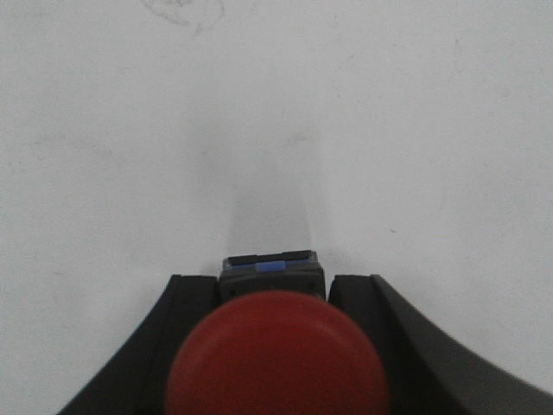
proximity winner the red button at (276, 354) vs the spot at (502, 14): the red button at (276, 354)
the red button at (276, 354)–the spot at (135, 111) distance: 4.0in
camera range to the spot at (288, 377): 2.9in
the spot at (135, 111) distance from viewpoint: 5.8in
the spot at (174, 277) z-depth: 4.6in
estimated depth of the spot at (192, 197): 5.8in
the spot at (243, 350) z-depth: 3.0in
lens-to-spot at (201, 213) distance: 5.8in
